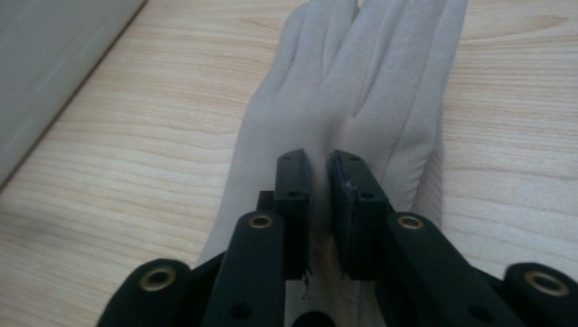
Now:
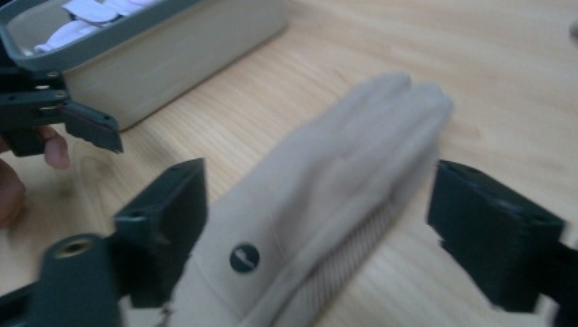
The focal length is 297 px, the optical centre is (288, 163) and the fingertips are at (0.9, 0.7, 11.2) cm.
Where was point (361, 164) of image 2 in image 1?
[384, 111]
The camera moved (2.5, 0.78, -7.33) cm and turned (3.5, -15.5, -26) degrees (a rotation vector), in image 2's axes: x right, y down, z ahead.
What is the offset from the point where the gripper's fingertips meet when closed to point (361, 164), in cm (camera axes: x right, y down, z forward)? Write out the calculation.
In image 1: (384, 111)
Lens distortion: small
Corrected for the turn = (384, 111) rotated by (-3.5, 15.5, 26) degrees = (492, 196)
Shift in x = 492 - 361 = 131 px
Pixels from centre = 492 - 288 = 204 px
Depth = (focal length * move right - pixels from centre * move ahead) / shift = (297 * 2.5 - 204 * (-7.33)) / 131 = (742.5 - (-1495.32)) / 131 = 2237.82 / 131 = 17.1 cm
Right of the camera = (x - centre x) * depth / focal length = (361 - 288) * 17.1 / 297 = 4.2 cm
Down from the camera = (y - centre y) * depth / focal length = (164 - 163) * 17.1 / 297 = 0.1 cm
Offset = (right, down, depth) - fingertips = (4.2, 0.1, 17.1) - (0.9, 0.7, 11.2) = (3.3, -0.6, 5.9) cm
Would the fingertips close on that exact spot? no
